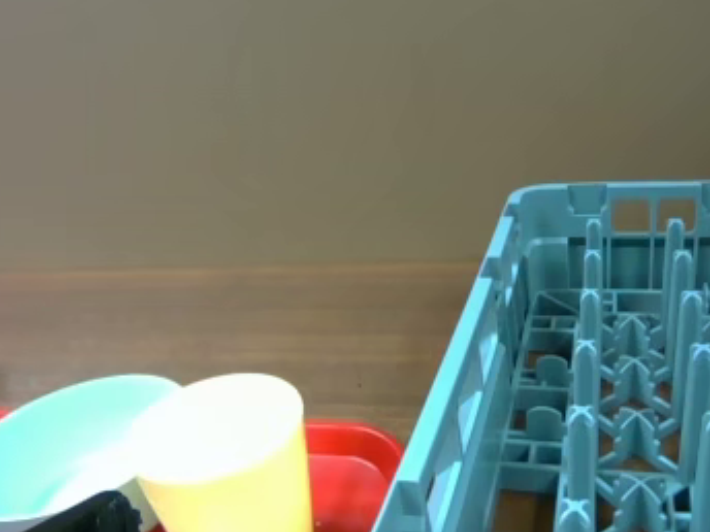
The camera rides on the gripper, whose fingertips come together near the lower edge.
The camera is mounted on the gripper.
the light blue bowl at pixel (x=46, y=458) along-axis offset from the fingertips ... 23.5 cm
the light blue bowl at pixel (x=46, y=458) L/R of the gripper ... Left
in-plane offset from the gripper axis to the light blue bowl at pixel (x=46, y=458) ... Left: 24.0 cm / down: 18.4 cm
